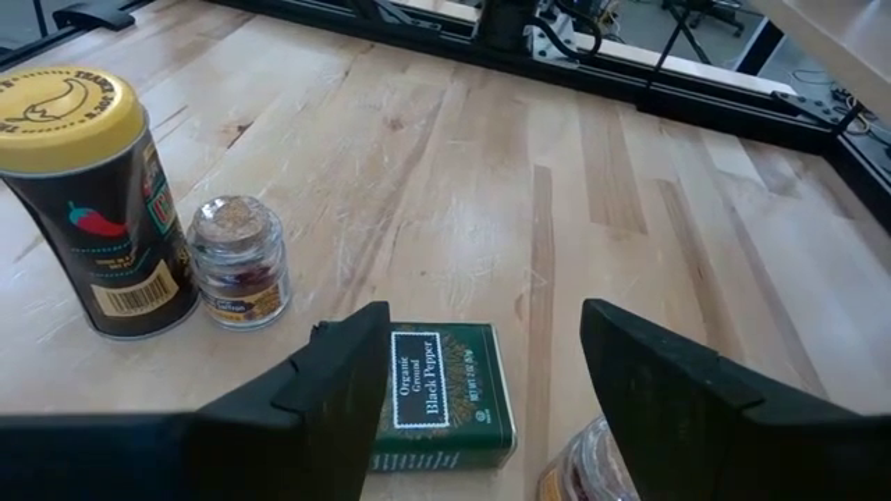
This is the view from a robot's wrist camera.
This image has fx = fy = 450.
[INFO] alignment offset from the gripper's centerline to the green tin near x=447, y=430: left 0.9 cm and down 6.9 cm
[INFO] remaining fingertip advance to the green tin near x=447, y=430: 4.0 cm
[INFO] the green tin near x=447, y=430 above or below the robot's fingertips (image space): below
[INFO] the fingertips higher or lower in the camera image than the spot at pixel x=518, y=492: higher
